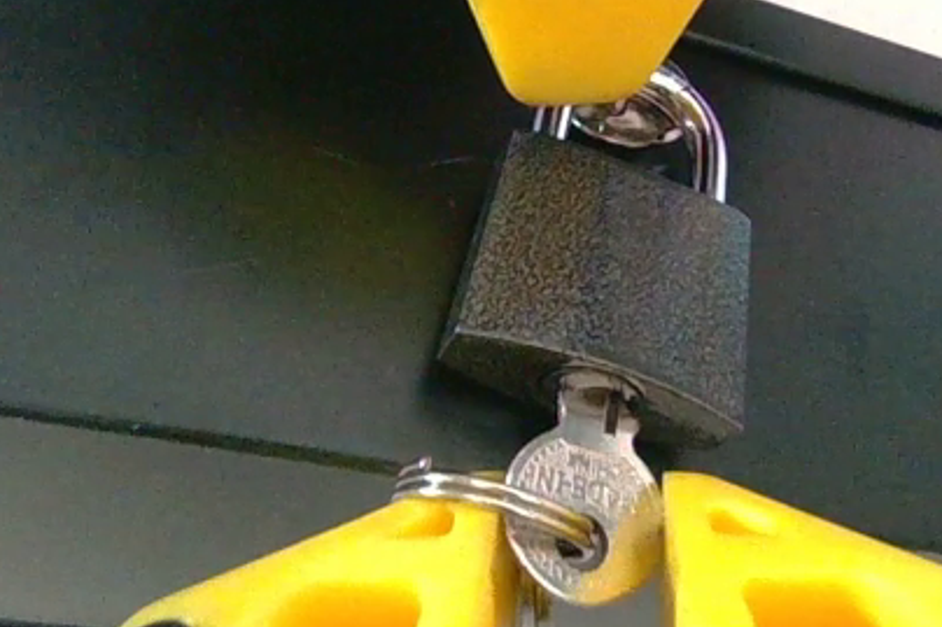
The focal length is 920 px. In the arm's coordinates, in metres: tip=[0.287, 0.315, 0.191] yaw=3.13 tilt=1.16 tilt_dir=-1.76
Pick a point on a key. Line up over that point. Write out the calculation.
Key: pixel (586, 499)
Going straight down, the gripper lands at: (584, 525)
Offset right in the image ≈ -0.004 m
Offset up in the image ≈ -0.002 m
Image right, in the arm's axes = (cos(yaw), sin(yaw)) = (cos(3.13), sin(3.13)) = (-1.000, 0.012)
Image up, in the arm's axes = (-sin(yaw), cos(yaw)) = (-0.012, -1.000)
Move = offset right · image right + offset up · image up = -0.004 · (-1.000, 0.012) + (-0.002) · (-0.012, -1.000) = (0.004, 0.002) m
Target = tip + move = (0.287, 0.315) + (0.004, 0.002) = (0.291, 0.317) m
Length of the move = √(0.004² + 0.002²) = 0.004 m
Already lined up (within 0.02 m)? 0.004 < 0.02, so yes
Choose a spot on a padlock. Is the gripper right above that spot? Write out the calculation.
Padlock: pixel (605, 283)
Going straight down, the gripper lands at: (584, 525)
Offset right in the image ≈ -0.003 m
Offset up in the image ≈ 0.019 m
Image right, in the arm's axes = (cos(yaw), sin(yaw)) = (cos(3.13), sin(3.13)) = (-1.000, 0.012)
Image up, in the arm's axes = (-sin(yaw), cos(yaw)) = (-0.012, -1.000)
Move = offset right · image right + offset up · image up = -0.003 · (-1.000, 0.012) + 0.019 · (-0.012, -1.000) = (0.003, -0.019) m
Target = tip + move = (0.287, 0.315) + (0.003, -0.019) = (0.290, 0.296) m
Length of the move = √(0.003² + (-0.019)²) = 0.019 m
Lined up (within 0.02 m)? 0.019 < 0.02, so yes
